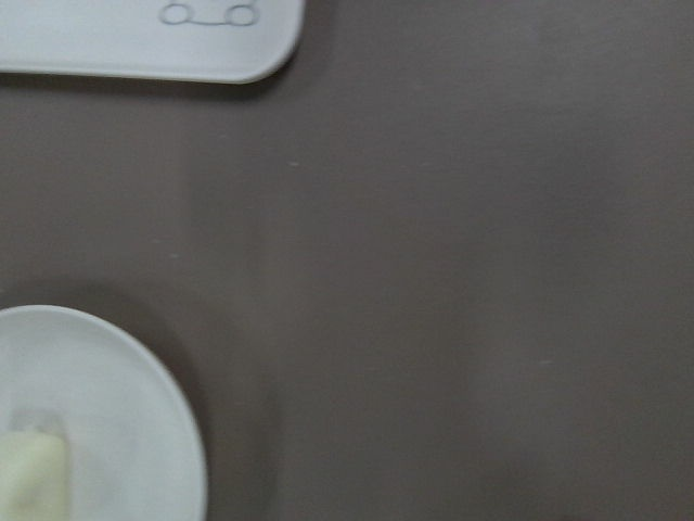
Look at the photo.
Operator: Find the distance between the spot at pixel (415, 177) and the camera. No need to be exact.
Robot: About 27 centimeters
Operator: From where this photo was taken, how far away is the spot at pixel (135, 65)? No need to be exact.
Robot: About 29 centimeters
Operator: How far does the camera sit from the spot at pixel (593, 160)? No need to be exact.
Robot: About 25 centimeters
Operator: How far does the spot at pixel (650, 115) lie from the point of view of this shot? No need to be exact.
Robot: About 25 centimeters
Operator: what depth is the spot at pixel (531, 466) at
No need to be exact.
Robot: About 26 centimeters
